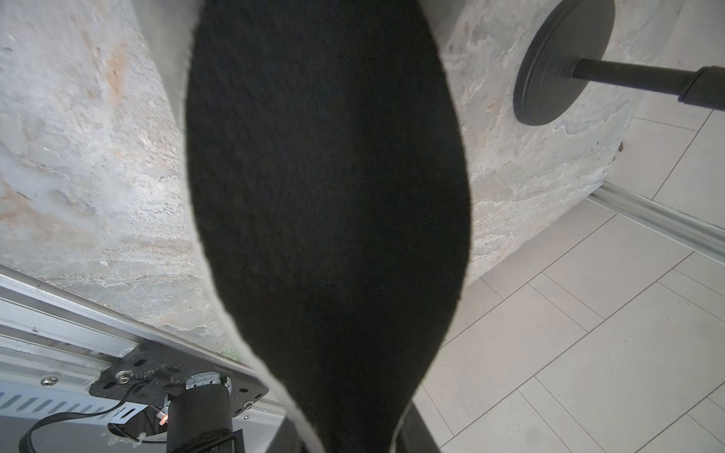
Q: What is the depth value of the surface at column 240, row 377?
A: 31.6 cm.
Q: I want to know how far the surface at column 419, row 422 is from the camera.
A: 7.0 cm.
Q: What's the depth of the surface at column 560, row 201 in this frame?
A: 50.2 cm.
Q: Which is closer: the surface at column 174, row 99, the surface at column 62, row 267?
A: The surface at column 174, row 99.
Q: Can you tell how far the surface at column 61, row 174 is from the camera?
A: 15.4 cm.
Q: What's the depth of the surface at column 578, row 87 in this frame?
A: 30.4 cm.
